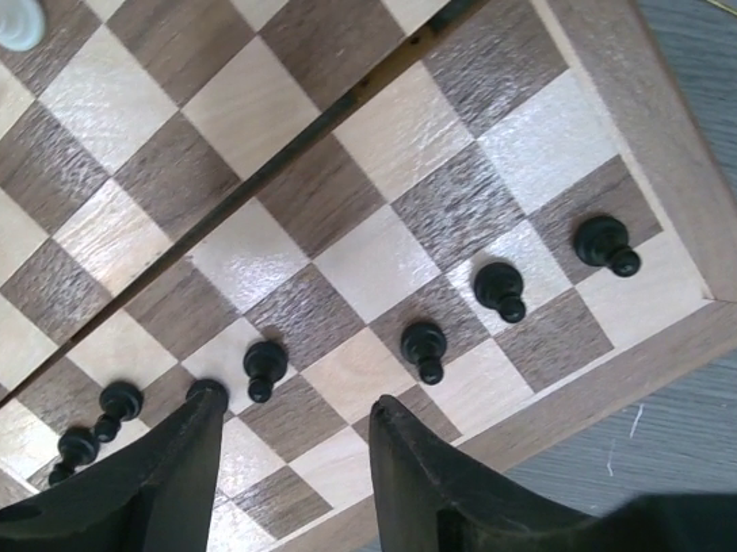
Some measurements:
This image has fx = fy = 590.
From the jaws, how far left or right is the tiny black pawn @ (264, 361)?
0.010 metres to the left.
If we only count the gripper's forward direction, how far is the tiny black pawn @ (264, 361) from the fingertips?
0.039 metres.
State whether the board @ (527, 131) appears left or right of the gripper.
Right.
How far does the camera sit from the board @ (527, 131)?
0.168 metres.
